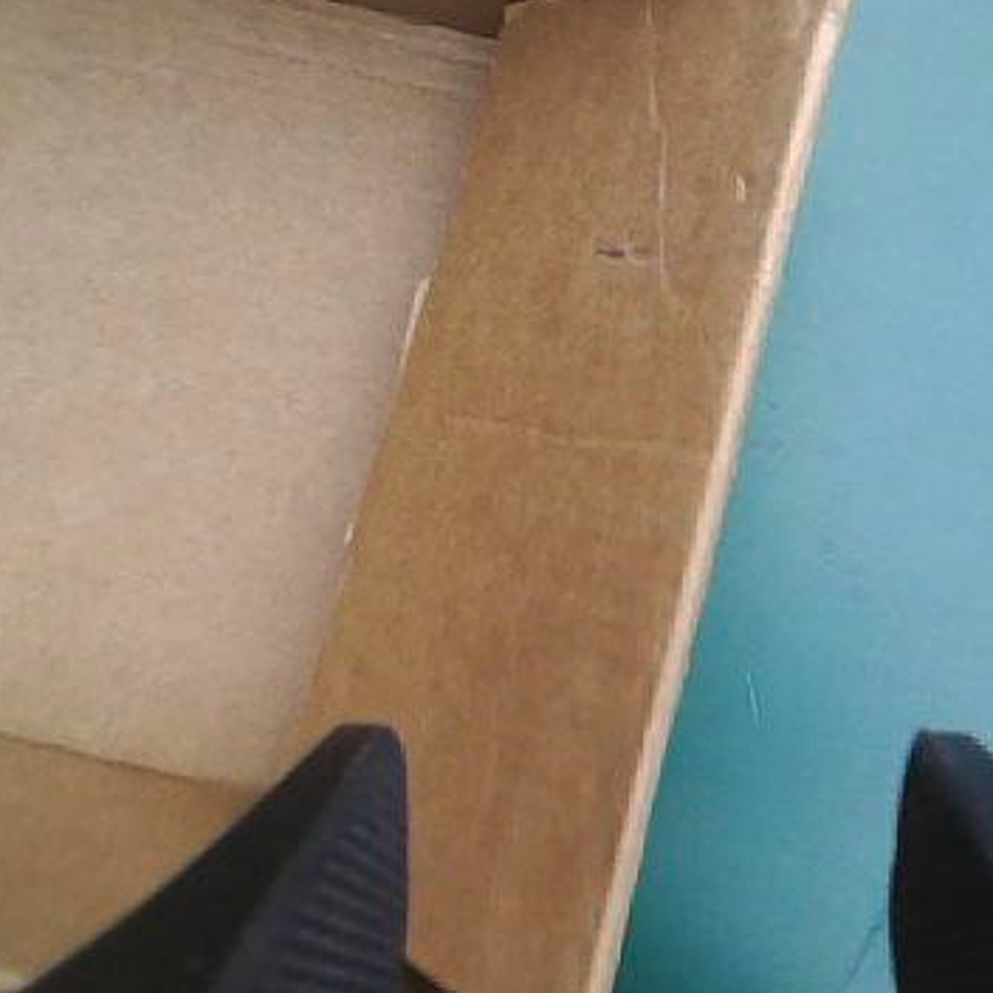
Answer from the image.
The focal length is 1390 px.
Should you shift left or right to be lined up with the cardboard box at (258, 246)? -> Left.
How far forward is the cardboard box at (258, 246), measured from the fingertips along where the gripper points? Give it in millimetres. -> 215 mm.
